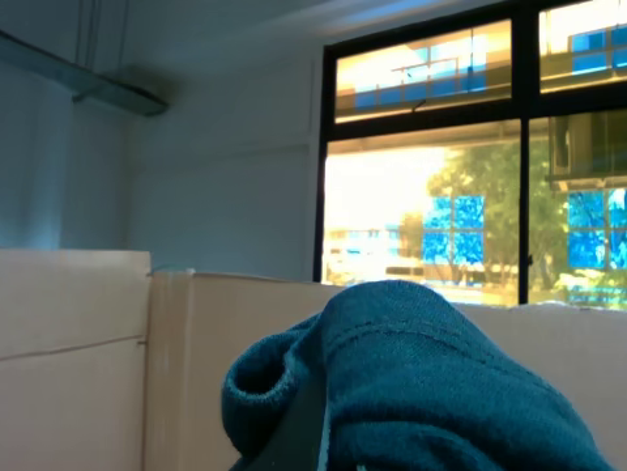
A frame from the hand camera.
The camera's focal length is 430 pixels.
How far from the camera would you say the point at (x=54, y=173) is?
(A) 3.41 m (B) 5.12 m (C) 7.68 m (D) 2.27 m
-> A
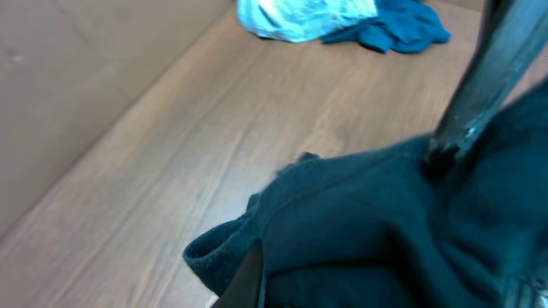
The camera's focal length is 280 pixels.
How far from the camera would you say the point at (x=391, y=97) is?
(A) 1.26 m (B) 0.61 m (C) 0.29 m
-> B
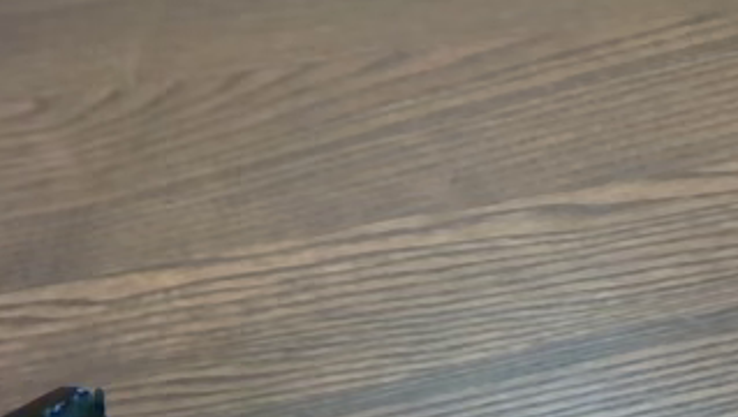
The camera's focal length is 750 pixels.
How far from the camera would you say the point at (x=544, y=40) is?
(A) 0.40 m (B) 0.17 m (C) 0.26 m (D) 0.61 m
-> A
